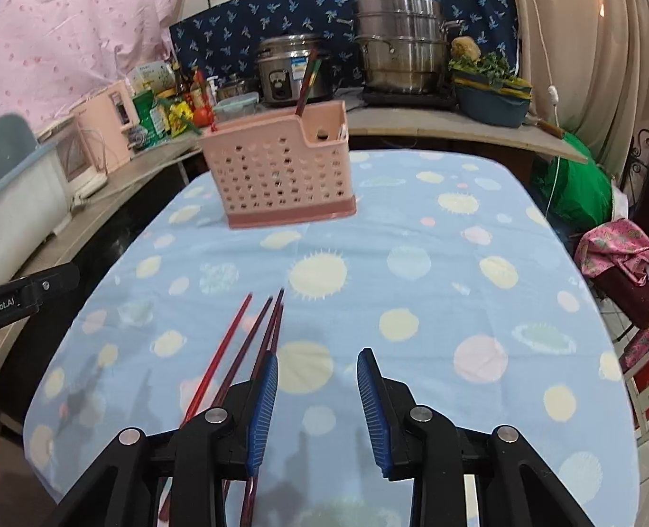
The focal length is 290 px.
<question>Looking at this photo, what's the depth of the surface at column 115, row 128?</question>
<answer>approximately 603 mm</answer>
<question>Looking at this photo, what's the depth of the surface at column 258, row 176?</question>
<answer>approximately 357 mm</answer>
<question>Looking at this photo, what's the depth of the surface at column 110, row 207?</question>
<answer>approximately 436 mm</answer>
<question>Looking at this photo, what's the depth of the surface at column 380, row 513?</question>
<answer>approximately 137 mm</answer>
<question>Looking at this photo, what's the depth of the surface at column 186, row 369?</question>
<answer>approximately 242 mm</answer>
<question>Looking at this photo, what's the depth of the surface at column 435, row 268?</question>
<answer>approximately 295 mm</answer>
